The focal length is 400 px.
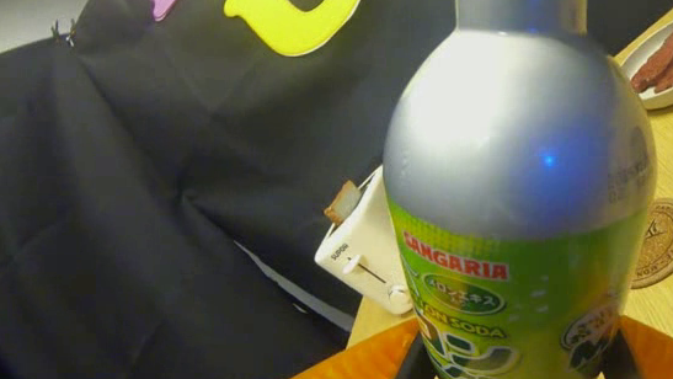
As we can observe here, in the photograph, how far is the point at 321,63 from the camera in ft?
2.703

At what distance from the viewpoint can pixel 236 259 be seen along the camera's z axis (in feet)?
3.255

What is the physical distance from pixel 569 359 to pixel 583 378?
0.90 inches

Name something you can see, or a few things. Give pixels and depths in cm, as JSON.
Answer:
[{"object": "uncapped silver-and-green bottle", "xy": [519, 196], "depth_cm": 6.5}]

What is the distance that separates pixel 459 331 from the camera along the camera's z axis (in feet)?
0.312

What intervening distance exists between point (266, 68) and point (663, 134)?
78.7 cm

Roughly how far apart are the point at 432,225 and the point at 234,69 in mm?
916

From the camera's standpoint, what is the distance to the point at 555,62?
0.208ft

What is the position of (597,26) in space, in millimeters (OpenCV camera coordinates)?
(468, -367, 590)

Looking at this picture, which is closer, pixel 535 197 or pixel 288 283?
pixel 535 197

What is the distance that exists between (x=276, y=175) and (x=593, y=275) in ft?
2.986

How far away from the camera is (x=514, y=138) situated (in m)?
0.064

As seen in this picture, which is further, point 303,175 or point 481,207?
point 303,175

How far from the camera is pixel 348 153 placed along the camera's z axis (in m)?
0.880

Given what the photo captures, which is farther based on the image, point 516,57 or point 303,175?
point 303,175

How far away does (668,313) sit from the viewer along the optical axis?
0.197m

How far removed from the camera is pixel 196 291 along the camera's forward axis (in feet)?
2.942

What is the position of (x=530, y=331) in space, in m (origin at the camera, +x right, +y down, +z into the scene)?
(0.043, 0.040, 0.083)
